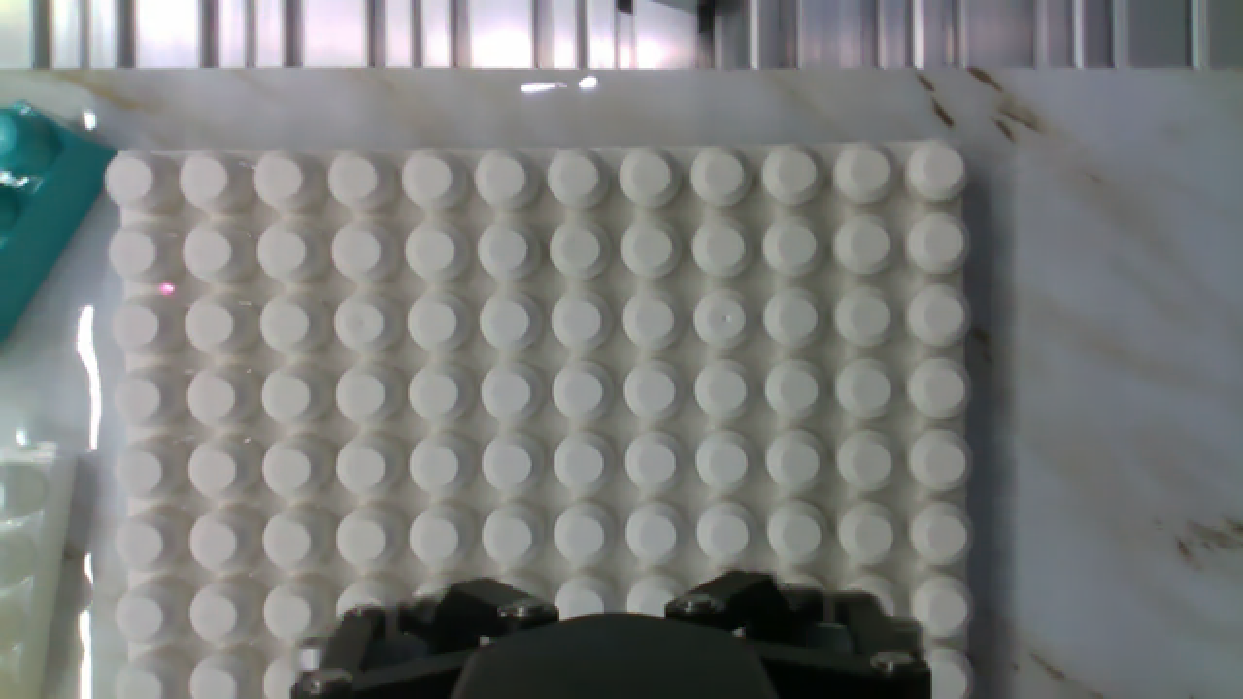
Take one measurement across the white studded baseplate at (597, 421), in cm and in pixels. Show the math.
True size ≈ 36.8 cm
Endpoints: (128, 427), (963, 417)
Size in the image = sqrt((963 - 128)^2 + (427 - 417)^2) = 835 px
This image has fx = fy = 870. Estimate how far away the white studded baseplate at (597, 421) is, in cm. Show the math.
Depth = focal length * true size / size in the image = 870 * 36.8 / 835 = 38.3 cm
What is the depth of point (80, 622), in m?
0.421
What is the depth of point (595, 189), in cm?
38.4
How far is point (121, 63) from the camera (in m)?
0.423
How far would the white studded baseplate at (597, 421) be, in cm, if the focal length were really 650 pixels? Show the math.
Depth = focal length * true size / size in the image = 650 * 36.8 / 835 = 28.6 cm
